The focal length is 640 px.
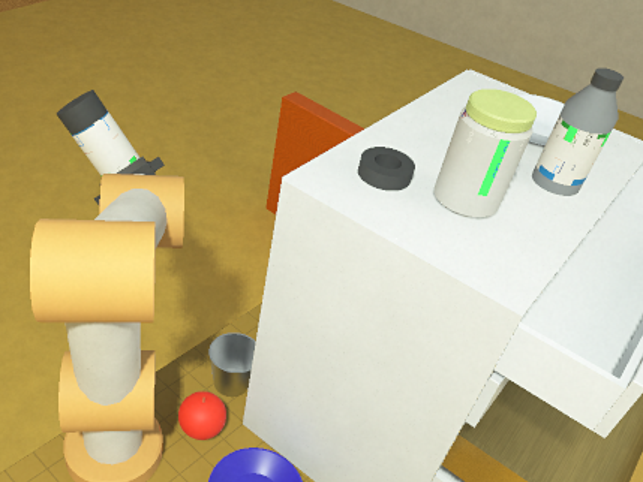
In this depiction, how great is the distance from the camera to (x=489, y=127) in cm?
65.7

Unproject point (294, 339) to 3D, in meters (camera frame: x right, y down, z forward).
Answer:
(-0.035, 0.128, 0.831)

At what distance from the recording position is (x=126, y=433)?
0.844m

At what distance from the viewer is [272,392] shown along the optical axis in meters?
0.918

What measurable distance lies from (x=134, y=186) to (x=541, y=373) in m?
0.585

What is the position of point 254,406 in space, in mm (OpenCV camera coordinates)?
(-103, 253, 964)

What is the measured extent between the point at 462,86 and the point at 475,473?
56.0 centimetres

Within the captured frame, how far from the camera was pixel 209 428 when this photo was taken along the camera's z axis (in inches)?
36.80

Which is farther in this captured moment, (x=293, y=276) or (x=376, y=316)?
(x=293, y=276)

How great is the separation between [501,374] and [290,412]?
33.9 centimetres

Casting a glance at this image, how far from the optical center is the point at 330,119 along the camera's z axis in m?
2.236

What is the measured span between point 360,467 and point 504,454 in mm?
188

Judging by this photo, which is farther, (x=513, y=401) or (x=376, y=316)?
(x=513, y=401)

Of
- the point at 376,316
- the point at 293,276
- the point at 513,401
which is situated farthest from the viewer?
the point at 513,401

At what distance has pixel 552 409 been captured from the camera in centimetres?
89.1

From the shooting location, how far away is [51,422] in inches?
66.49

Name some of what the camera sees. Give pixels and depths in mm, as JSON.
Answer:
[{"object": "bottle", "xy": [579, 135], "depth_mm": 748}, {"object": "cup", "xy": [231, 358], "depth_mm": 1073}]

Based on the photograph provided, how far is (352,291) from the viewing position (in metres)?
0.729
